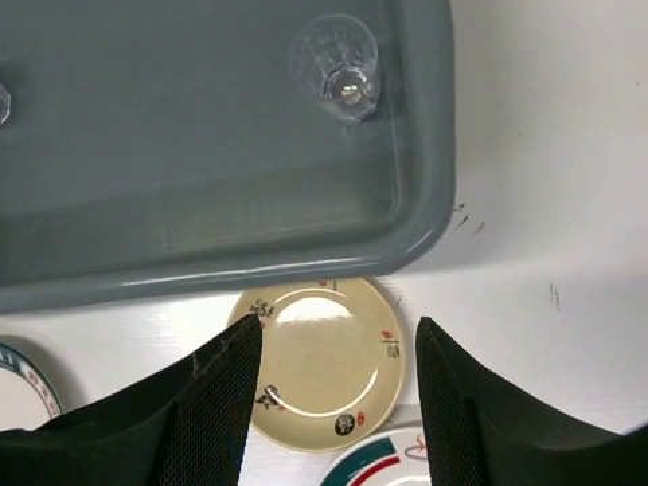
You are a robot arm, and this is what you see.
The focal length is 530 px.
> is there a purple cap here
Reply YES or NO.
NO
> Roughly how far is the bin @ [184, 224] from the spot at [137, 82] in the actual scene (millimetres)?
Approximately 141 millimetres.
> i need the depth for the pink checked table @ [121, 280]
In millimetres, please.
I can't see the pink checked table here.
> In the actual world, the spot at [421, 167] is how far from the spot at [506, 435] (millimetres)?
That's roughly 225 millimetres.
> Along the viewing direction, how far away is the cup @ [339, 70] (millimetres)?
Maybe 434 millimetres.
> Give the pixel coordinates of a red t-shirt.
I can't find the red t-shirt in this picture.
